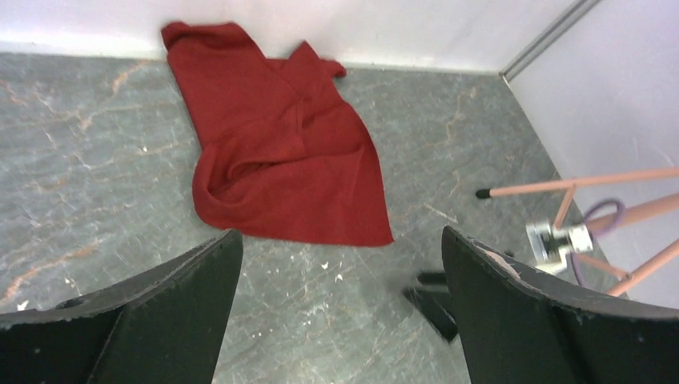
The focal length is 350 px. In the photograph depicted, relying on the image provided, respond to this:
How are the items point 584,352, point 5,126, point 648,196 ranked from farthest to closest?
point 648,196 → point 5,126 → point 584,352

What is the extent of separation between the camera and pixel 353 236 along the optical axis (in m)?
0.497

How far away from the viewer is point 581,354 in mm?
61

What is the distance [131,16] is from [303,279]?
426mm

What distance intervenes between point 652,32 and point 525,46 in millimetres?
231

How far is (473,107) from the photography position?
75.1 centimetres

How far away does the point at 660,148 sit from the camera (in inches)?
25.31

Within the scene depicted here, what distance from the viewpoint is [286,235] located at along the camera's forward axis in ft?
1.504

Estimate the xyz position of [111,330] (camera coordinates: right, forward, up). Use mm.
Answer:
(-44, 65, -26)

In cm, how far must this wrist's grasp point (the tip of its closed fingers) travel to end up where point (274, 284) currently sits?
30.8

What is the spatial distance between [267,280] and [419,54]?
555mm

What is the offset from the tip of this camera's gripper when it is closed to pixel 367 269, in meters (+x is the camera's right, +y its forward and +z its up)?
(0.033, 0.338, -0.089)

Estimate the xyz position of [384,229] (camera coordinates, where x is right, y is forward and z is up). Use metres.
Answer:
(0.060, 0.522, -0.055)

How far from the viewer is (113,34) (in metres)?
0.477

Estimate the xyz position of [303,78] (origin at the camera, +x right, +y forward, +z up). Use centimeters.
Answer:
(-7.0, 57.4, 19.0)

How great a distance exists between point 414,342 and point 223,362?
0.805ft

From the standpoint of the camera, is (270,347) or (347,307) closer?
(270,347)

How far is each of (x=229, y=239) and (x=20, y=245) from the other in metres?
0.364

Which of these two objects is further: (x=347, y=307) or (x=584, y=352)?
(x=347, y=307)

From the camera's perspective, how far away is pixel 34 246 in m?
0.354

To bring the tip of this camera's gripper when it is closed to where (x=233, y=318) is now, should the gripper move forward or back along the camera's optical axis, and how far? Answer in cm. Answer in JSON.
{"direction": "forward", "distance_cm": 24.7}

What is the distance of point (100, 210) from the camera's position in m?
0.392

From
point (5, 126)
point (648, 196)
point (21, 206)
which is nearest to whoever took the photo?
point (21, 206)

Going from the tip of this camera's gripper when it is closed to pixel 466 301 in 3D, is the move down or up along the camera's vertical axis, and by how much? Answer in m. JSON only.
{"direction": "down", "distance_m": 0.018}

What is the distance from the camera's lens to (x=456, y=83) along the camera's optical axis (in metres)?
0.766

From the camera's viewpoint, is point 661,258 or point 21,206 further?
point 661,258

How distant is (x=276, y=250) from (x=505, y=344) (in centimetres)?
38.4
